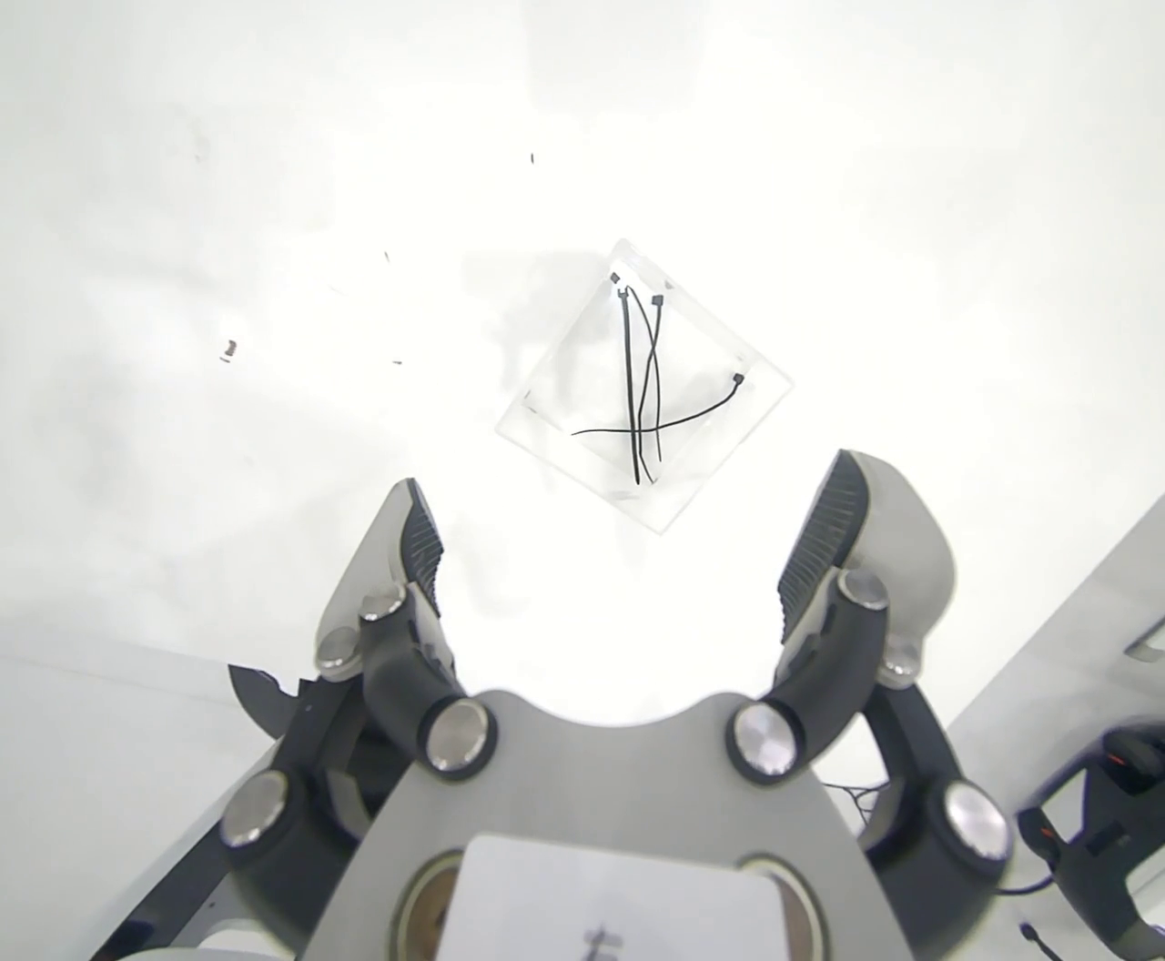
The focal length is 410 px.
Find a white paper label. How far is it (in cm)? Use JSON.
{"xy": [523, 899], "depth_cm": 4.3}
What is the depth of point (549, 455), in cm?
22.4
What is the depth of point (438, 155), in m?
0.171
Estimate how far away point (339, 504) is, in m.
0.230
